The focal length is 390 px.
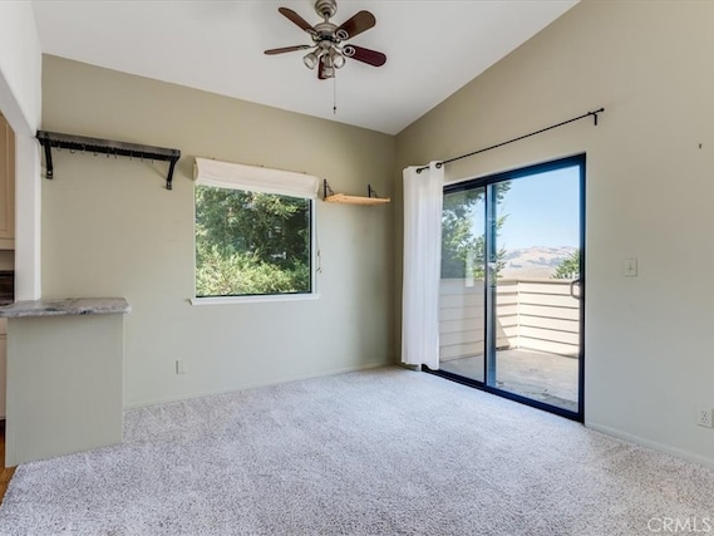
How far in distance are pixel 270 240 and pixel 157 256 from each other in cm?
105

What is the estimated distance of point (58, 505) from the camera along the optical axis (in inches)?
76.5

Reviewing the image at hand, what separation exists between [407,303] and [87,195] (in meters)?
3.05

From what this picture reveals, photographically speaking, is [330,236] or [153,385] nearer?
[153,385]

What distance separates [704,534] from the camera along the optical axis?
5.59ft

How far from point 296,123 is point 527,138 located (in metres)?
2.24

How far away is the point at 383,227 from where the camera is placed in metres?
4.63

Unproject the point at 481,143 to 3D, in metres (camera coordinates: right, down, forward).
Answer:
(1.17, -1.17, 3.66)

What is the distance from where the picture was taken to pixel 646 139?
2526mm

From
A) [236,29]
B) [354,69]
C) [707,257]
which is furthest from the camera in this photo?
[354,69]

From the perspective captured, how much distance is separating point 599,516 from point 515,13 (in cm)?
326

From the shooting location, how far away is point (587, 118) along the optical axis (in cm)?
283

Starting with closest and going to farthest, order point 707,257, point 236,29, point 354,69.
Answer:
point 707,257 → point 236,29 → point 354,69

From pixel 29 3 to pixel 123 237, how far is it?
62.9 inches

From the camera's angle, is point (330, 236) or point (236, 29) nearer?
point (236, 29)

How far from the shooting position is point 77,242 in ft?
10.0

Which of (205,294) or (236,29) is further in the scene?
(205,294)

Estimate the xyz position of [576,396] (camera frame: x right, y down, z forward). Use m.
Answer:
(1.75, 1.02, 3.09)

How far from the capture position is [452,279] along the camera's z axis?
4.11 metres

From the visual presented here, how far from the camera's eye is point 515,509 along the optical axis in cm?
189

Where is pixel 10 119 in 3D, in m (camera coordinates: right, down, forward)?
(-2.20, -0.94, 2.53)

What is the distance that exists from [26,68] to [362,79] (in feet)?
7.94

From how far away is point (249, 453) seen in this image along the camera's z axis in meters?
2.46
